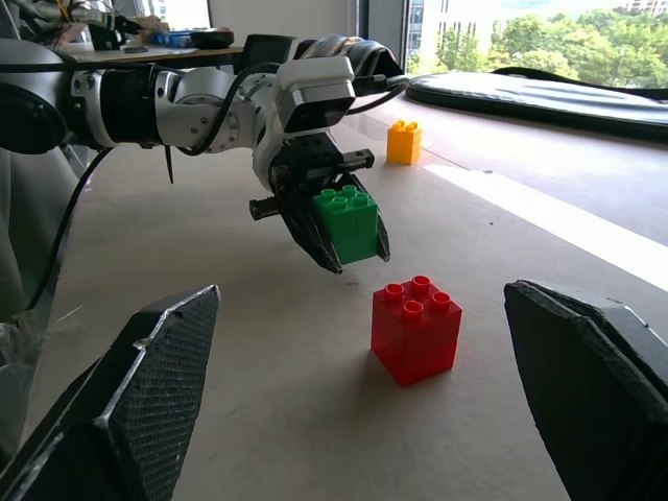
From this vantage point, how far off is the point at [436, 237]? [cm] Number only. 31.4
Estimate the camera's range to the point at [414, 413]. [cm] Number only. 18.3
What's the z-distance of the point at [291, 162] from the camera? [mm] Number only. 279
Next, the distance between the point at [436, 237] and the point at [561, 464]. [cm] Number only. 24.8
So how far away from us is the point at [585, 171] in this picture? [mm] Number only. 422
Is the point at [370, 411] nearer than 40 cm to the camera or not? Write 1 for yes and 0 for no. 1
